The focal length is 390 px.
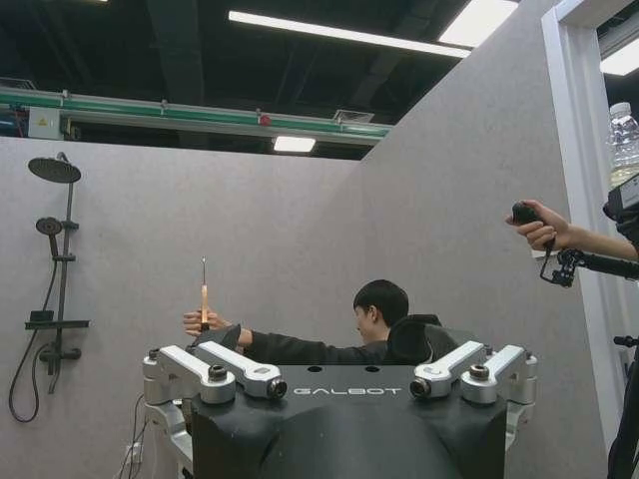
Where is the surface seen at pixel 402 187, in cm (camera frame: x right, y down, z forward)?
(49.3, -30.8, 218.6)

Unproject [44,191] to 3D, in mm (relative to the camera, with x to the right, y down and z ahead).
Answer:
(-1563, -295, 2241)

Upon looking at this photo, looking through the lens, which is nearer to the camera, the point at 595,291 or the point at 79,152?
the point at 595,291

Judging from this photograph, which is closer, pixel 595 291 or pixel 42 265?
pixel 595 291

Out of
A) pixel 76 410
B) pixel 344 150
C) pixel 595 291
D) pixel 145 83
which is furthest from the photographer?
pixel 344 150

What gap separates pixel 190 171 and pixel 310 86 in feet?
11.17

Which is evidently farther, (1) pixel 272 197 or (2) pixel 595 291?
(1) pixel 272 197

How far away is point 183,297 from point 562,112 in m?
2.06

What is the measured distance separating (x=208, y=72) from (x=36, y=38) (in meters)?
1.86

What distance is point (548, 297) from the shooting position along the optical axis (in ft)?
4.05

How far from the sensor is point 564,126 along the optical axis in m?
1.16

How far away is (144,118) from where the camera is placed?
409.6cm

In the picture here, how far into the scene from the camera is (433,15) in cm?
393.4

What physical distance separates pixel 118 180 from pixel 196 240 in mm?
592

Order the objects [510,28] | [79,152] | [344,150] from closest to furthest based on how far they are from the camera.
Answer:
[510,28] → [79,152] → [344,150]

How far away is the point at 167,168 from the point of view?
244.6cm

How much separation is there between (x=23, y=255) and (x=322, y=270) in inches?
68.41

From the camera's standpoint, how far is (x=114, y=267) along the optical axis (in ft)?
7.44

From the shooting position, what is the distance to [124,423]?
2.14 meters

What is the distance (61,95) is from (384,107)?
13.569 ft

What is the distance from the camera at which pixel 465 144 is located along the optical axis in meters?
1.65

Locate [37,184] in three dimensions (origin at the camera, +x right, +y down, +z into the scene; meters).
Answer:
(-1.601, -0.335, 2.237)

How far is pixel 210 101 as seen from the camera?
5348mm
